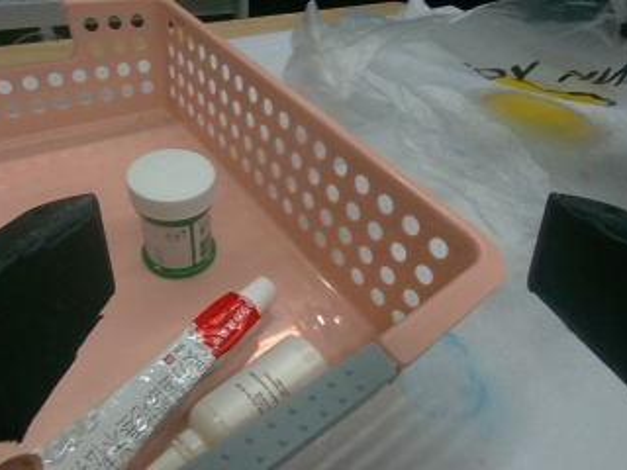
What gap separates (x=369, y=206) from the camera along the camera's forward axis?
7.51 inches

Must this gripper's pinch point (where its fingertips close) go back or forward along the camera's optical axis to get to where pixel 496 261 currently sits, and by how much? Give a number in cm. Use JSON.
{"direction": "forward", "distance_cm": 4.0}

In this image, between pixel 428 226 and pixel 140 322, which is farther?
pixel 140 322

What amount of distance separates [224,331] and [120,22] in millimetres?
229

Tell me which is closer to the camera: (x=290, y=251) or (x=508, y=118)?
(x=290, y=251)

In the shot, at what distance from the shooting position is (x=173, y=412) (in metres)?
0.165

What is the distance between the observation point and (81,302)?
72 mm

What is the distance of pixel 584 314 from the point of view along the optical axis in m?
0.076

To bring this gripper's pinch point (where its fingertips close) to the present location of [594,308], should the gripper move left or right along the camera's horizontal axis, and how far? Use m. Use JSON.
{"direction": "right", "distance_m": 0.047}

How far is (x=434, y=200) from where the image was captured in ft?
0.548

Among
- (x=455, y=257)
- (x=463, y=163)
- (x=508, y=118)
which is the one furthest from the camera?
(x=508, y=118)

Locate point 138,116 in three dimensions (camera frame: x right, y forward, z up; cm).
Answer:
(-13.3, 31.8, 9.0)

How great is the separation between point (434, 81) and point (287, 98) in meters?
0.277

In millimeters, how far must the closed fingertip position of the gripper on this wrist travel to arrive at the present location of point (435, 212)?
73

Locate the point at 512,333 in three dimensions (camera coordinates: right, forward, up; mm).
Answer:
(107, 232, -53)

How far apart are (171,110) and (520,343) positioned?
28.5cm

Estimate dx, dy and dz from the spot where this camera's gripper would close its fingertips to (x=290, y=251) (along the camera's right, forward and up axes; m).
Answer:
(-0.015, 0.138, -0.014)

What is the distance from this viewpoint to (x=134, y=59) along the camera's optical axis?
0.295m

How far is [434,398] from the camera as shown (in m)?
0.199

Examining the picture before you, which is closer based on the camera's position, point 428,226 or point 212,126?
point 428,226

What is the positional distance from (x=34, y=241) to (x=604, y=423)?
244 millimetres

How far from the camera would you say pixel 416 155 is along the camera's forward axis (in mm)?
338

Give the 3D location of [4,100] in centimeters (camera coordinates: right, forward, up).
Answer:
(-19.5, 26.1, 8.5)

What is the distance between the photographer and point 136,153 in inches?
11.37

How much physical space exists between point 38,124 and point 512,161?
0.356 metres

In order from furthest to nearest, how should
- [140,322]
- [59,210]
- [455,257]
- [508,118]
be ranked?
1. [508,118]
2. [140,322]
3. [455,257]
4. [59,210]

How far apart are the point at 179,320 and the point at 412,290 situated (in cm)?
11.1
